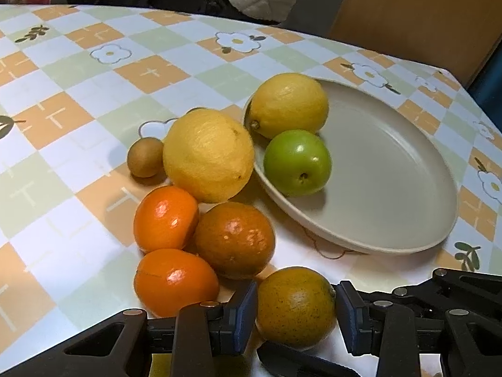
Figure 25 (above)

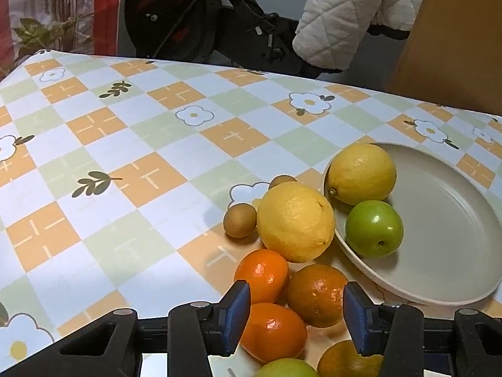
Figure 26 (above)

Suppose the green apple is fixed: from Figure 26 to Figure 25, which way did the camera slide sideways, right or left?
Right.
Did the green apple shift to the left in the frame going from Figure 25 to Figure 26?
No.
